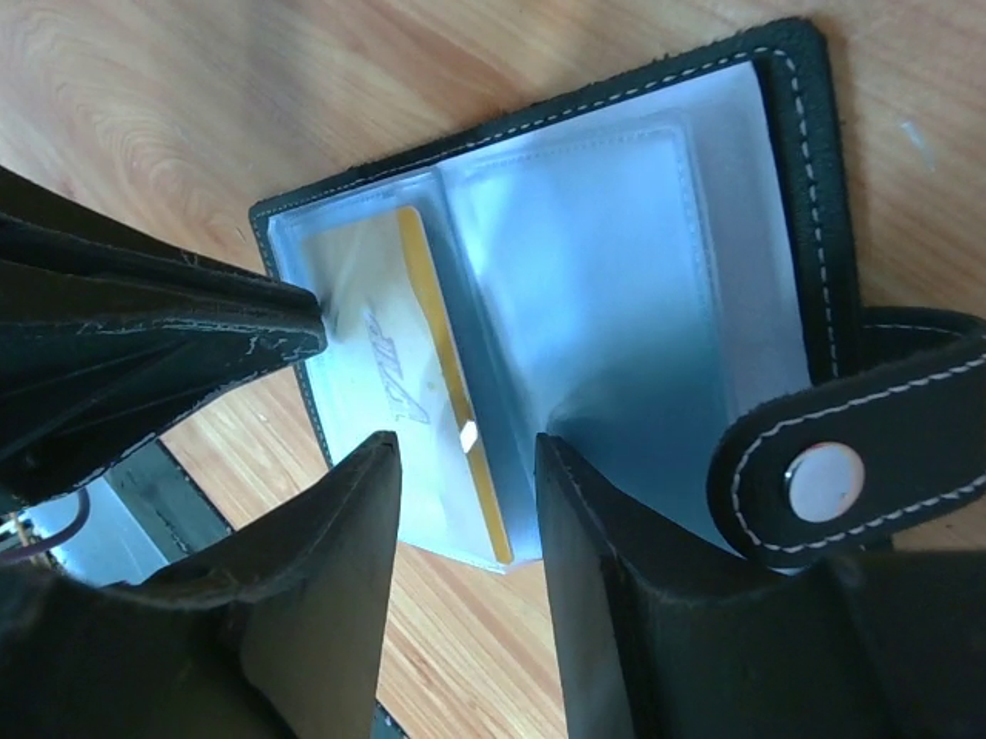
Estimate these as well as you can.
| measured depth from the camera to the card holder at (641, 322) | 11 centimetres |
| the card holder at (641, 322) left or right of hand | right |
